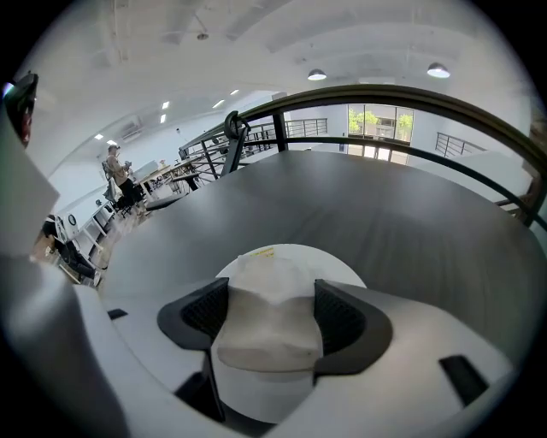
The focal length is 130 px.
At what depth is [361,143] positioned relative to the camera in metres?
0.463

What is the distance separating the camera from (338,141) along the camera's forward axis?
52.7cm

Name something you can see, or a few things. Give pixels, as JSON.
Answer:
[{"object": "curved dark railing", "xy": [410, 98]}, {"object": "small person", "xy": [115, 165]}]

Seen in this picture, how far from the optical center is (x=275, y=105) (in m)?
0.522

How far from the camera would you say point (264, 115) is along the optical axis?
0.624 metres
